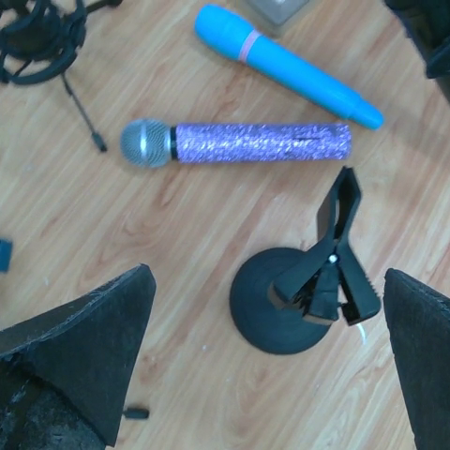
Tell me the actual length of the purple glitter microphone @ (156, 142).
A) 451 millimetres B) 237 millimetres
B
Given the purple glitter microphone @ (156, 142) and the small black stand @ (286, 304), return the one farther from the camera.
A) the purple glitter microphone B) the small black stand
A
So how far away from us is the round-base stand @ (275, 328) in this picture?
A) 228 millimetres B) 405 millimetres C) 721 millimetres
B
